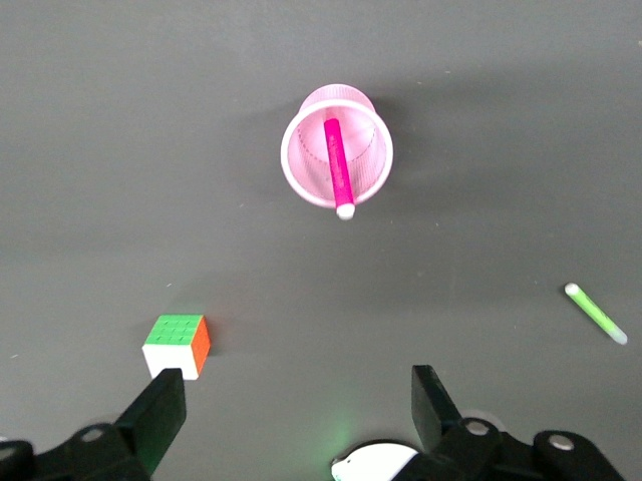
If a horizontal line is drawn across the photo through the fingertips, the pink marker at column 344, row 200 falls above it.
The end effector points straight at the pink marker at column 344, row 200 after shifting 0.027m to the right and 0.084m up.
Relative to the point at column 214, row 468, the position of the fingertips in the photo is higher.
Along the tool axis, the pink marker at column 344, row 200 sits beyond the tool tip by 0.159m.
